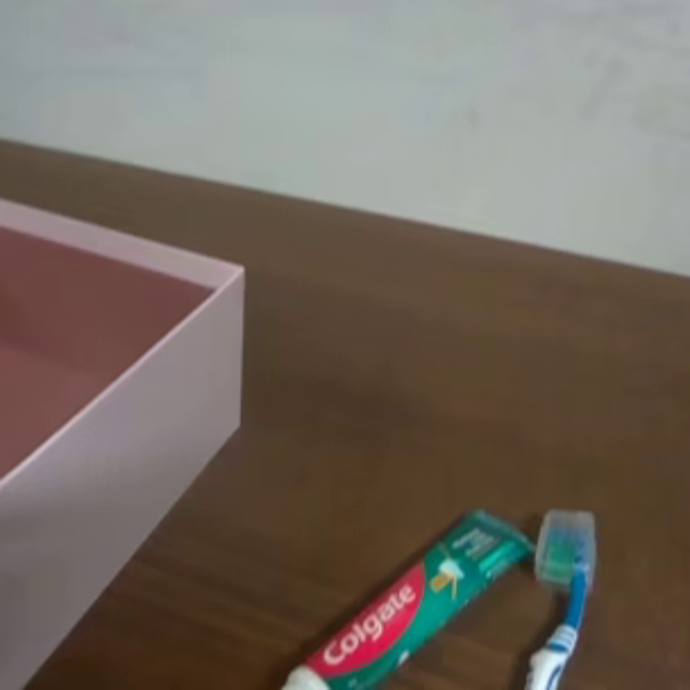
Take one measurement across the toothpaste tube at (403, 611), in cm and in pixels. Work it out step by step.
True span ≈ 2.3 cm
Edge pixels: (386, 591), (428, 639)
Apparent span = √((428 − 386)² + (639 − 591)²) = 64 px
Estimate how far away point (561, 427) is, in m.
0.41
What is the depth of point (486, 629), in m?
0.29
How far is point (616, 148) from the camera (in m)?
0.57
